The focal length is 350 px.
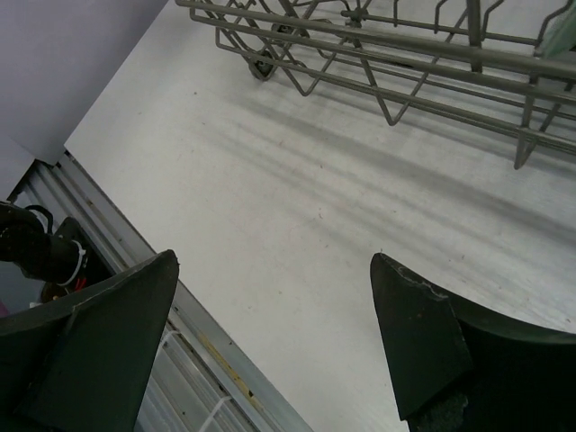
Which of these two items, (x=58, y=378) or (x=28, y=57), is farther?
(x=28, y=57)

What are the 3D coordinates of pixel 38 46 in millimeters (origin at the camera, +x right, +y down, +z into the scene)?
(-430, -301, 600)

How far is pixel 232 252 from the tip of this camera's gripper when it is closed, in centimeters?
25.5

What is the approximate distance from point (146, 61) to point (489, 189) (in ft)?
1.98

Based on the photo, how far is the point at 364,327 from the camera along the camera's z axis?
1.000 ft

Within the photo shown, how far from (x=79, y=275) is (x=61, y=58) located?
41.3 centimetres

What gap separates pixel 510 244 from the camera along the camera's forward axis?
0.27 m

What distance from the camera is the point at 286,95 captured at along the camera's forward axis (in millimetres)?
440

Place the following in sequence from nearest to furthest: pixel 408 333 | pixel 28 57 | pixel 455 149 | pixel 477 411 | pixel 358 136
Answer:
pixel 477 411
pixel 408 333
pixel 455 149
pixel 358 136
pixel 28 57

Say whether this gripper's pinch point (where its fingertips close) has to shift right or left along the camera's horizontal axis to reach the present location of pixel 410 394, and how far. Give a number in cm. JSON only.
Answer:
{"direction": "right", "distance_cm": 4.2}

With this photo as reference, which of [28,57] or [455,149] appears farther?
[28,57]

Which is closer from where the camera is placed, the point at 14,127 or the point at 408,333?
the point at 408,333

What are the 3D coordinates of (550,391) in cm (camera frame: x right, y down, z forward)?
(4.0, 2.6, 5.3)

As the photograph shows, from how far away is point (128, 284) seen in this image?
104 millimetres

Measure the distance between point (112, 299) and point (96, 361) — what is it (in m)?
0.02

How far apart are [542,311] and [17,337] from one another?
0.989 feet

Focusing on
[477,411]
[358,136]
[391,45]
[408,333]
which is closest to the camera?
[477,411]

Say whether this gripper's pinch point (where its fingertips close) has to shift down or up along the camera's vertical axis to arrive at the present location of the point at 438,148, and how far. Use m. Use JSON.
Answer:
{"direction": "up", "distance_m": 0.084}

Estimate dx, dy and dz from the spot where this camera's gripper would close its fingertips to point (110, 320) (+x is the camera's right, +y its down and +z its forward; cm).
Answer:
(-4.1, 1.0, -5.6)

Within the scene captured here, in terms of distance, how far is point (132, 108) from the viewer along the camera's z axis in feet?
1.97

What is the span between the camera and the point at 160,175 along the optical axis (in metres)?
0.50

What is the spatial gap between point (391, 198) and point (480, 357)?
0.912ft

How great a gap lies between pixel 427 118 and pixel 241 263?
0.793ft

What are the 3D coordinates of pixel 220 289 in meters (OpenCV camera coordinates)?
(-0.074, 0.075, 0.388)

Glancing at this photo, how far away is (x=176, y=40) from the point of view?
1.997 feet

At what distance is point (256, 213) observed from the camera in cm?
40.0

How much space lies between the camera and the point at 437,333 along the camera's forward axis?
0.08 m
